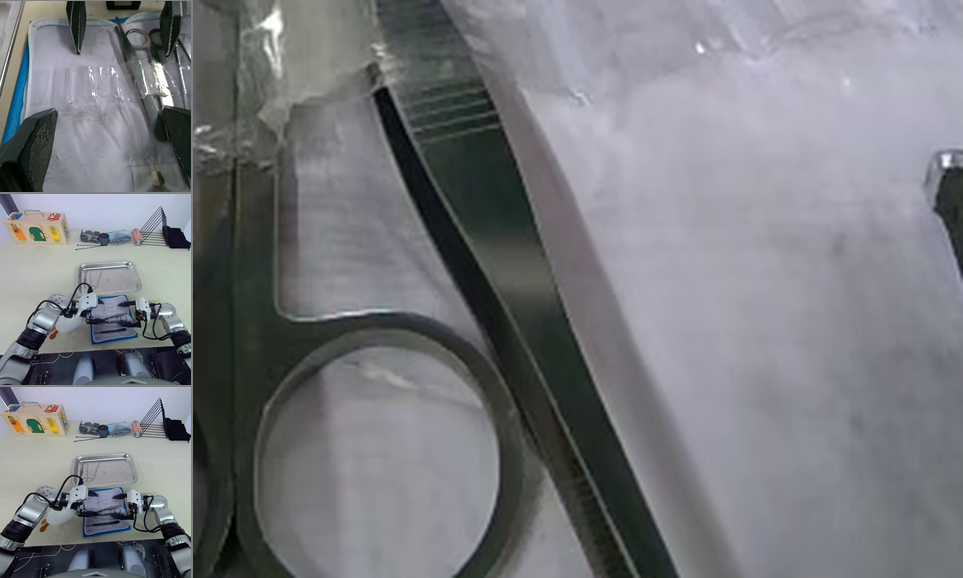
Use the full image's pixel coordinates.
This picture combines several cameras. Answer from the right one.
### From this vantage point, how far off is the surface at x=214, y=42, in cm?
11.4 centimeters

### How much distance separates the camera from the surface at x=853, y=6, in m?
0.121 meters

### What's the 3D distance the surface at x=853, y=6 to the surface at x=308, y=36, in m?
0.057 meters

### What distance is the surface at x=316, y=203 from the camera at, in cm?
10.3 centimeters

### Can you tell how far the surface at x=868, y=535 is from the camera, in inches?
3.5 inches

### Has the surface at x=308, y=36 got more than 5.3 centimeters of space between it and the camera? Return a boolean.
True

